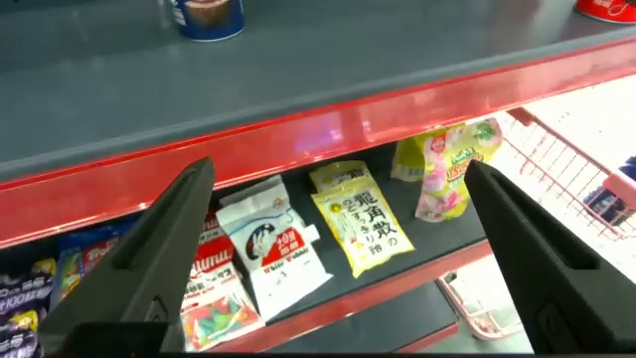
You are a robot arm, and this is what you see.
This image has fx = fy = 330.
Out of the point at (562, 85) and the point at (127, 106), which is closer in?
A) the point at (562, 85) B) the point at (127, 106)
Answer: B) the point at (127, 106)
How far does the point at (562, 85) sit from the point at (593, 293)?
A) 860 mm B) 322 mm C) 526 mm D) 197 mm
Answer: B) 322 mm
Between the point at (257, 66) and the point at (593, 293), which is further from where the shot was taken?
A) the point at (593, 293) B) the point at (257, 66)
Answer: B) the point at (257, 66)
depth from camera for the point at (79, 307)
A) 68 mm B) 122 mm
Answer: A) 68 mm
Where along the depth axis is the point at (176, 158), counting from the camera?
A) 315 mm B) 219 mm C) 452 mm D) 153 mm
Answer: B) 219 mm
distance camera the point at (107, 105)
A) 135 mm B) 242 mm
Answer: B) 242 mm
